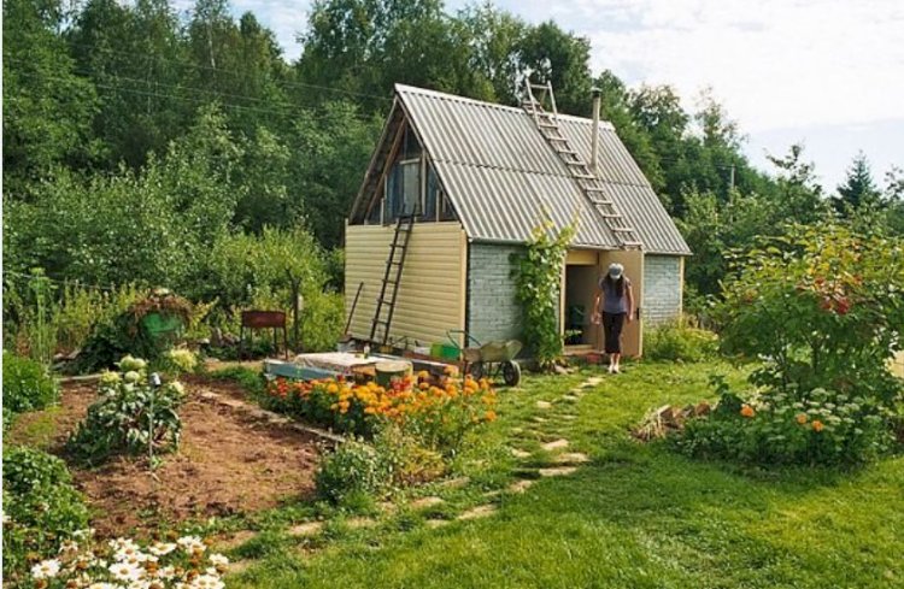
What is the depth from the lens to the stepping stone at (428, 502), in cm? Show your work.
Opposite edges: (410, 506), (443, 500)
Real size across the line of sight ≈ 23.0 cm
Size in pixels = √((443 - 410)² + (506 - 500)²) = 34 px
Focal length ≈ 780 px
Distance = focal length · real size / size in pixels = 780 · 23.0 / 34 = 527.6 cm
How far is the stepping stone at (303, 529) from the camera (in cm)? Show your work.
Opposite edges: (289, 531), (321, 527)
Real size across the line of sight ≈ 20.0 cm
Size in pixels = √((321 - 289)² + (531 - 527)²) = 32 px
Distance = focal length · real size / size in pixels = 780 · 20.0 / 32 = 487.5 cm
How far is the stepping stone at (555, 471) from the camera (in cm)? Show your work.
Opposite edges: (538, 473), (577, 469)
Real size across the line of sight ≈ 30.8 cm
Size in pixels = √((577 - 538)² + (473 - 469)²) = 39 px
Distance = focal length · real size / size in pixels = 780 · 30.8 / 39 = 616.0 cm
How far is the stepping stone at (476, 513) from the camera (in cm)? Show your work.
Opposite edges: (457, 517), (496, 509)
Real size across the line of sight ≈ 26.2 cm
Size in pixels = √((496 - 457)² + (517 - 509)²) = 40 px
Distance = focal length · real size / size in pixels = 780 · 26.2 / 40 = 510.9 cm
